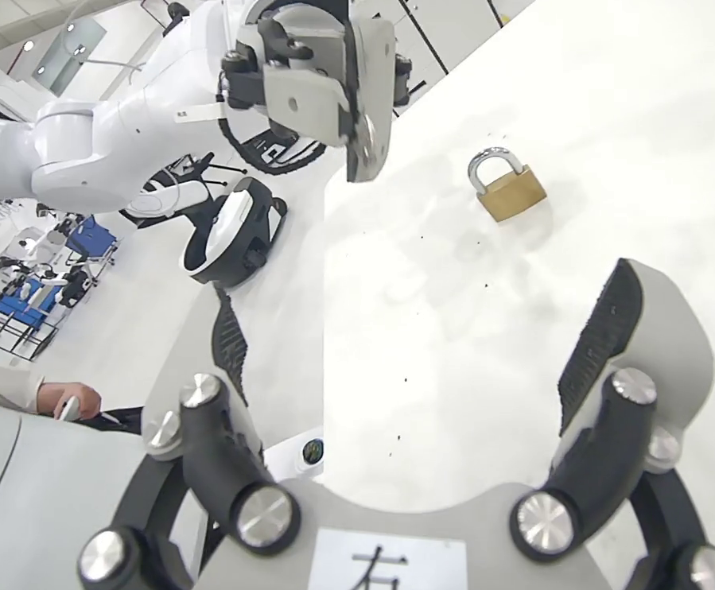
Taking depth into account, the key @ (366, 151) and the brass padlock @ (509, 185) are 0.168 m apart.
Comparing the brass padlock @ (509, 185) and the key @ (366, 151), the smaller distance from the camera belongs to the key.
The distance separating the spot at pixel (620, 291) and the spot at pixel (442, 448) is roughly 0.172 m.
